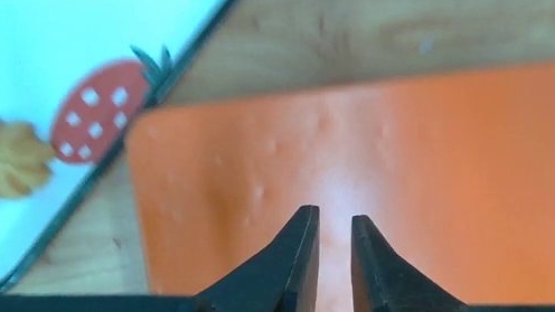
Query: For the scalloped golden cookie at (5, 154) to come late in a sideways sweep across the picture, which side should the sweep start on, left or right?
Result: Right
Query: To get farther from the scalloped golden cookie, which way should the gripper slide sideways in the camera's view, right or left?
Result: Right
